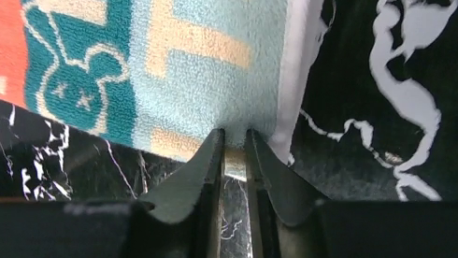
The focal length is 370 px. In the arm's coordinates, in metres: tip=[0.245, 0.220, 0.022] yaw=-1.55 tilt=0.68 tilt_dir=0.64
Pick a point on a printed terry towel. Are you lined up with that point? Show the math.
Printed terry towel: at (135, 3)
Where the gripper would land, going straight down: (235, 139)
Offset right in the picture ~ -0.042 m
Offset up in the picture ~ 0.054 m
Picture right, in the arm's axes = (cos(yaw), sin(yaw)) = (cos(-1.55), sin(-1.55)) = (0.021, -1.000)
Picture up, in the arm's axes = (-sin(yaw), cos(yaw)) = (1.000, 0.021)
Move = offset right * picture right + offset up * picture up = -0.042 * (0.021, -1.000) + 0.054 * (1.000, 0.021) = (0.053, 0.043) m
Target = tip + move = (0.245, 0.220) + (0.053, 0.043) = (0.298, 0.263) m
Distance to move = sqrt(0.053**2 + 0.043**2) = 0.068 m
Lined up (within 0.02 m)? 0.068 >= 0.02, so no
